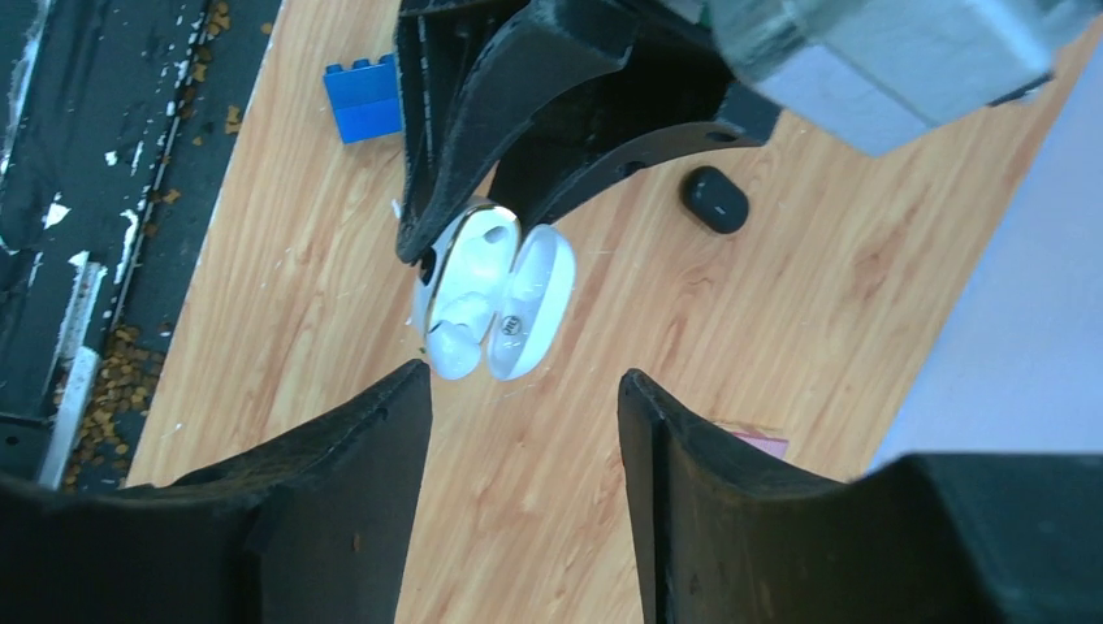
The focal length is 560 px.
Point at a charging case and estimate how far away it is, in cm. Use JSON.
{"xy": [496, 285], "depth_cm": 18.4}
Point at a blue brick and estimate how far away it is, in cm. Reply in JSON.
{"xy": [362, 87], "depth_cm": 32.1}
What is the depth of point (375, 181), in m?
0.367
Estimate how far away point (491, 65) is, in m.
0.117
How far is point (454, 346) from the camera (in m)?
0.182
